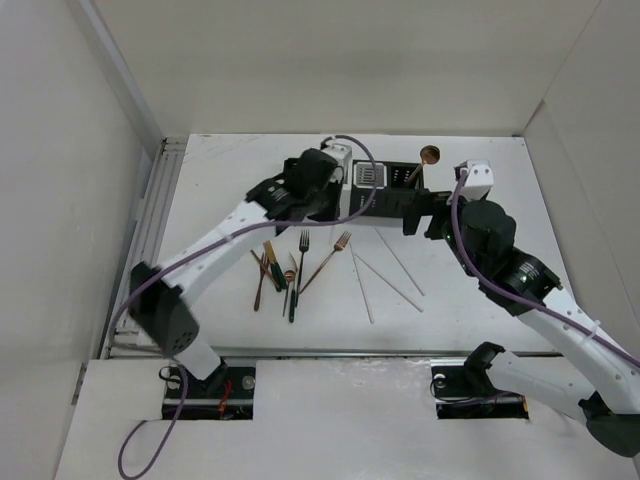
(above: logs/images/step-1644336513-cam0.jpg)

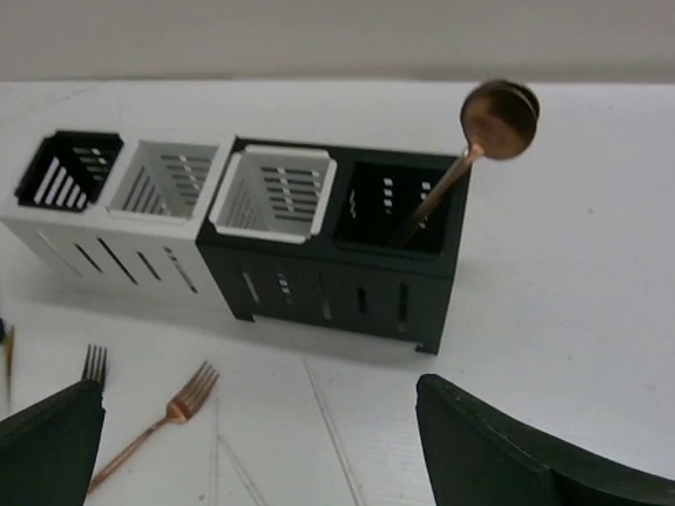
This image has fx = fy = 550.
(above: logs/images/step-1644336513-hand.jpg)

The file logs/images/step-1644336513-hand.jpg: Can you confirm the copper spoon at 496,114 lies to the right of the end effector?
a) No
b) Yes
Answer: b)
